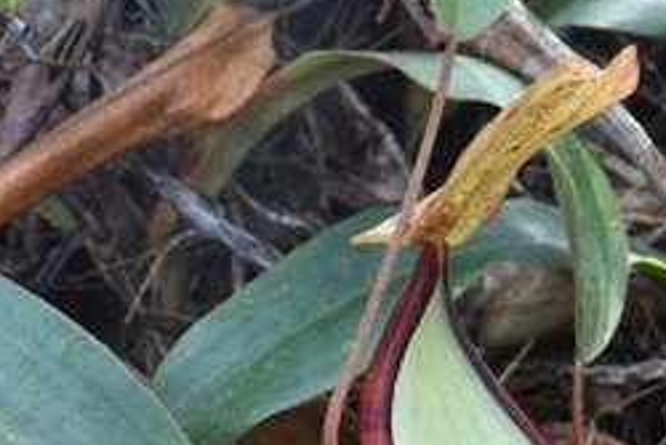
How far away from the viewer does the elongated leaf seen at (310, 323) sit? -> The camera is 0.489 m from the elongated leaf seen at (310, 323).
